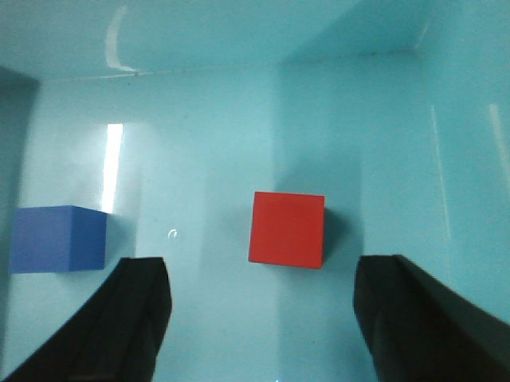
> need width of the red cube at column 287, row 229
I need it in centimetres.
3.5 cm.
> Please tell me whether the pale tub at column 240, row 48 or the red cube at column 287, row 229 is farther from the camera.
The pale tub.
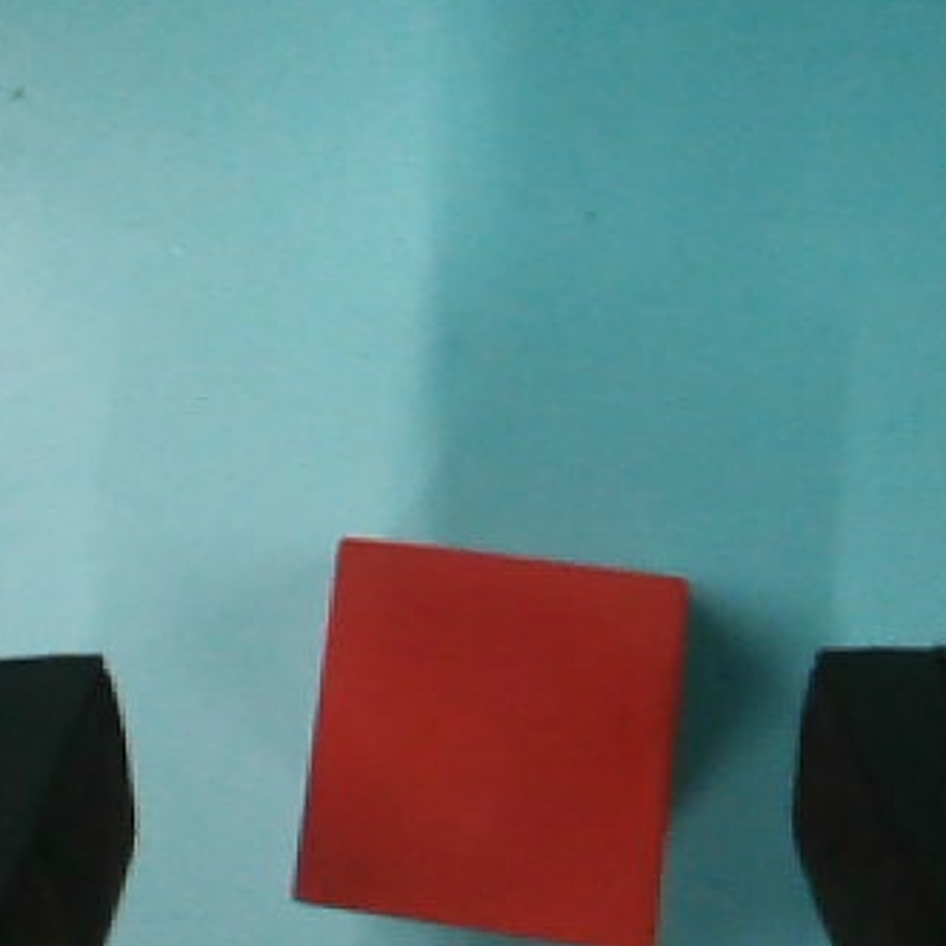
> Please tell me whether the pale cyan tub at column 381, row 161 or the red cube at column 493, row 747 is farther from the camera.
The pale cyan tub.
